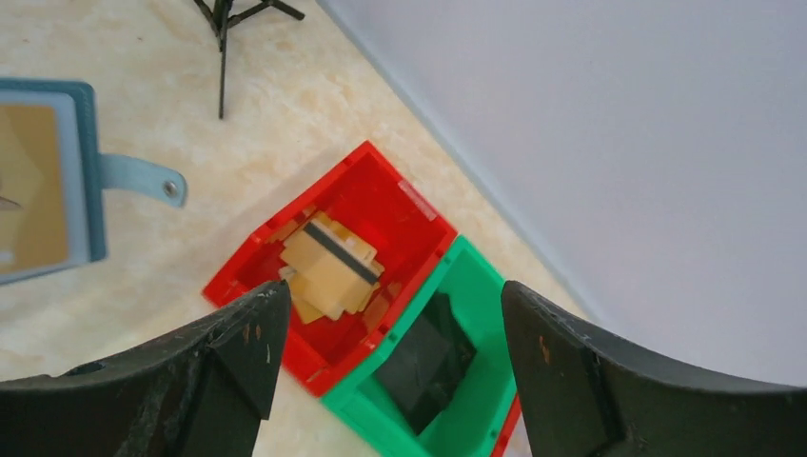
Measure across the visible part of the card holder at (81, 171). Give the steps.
Real size ≈ 9.3 cm
Edge pixels: (94, 89), (94, 261)
Apparent size = 261 − 89 = 172 px
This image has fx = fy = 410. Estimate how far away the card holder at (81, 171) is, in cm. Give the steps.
Depth = focal length × real size / apparent size = 410 × 9.3 / 172 = 22.2 cm
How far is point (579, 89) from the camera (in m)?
0.412
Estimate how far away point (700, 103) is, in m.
0.359
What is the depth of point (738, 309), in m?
0.448
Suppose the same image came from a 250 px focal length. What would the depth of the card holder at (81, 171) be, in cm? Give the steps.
Depth = focal length × real size / apparent size = 250 × 9.3 / 172 = 13.5 cm
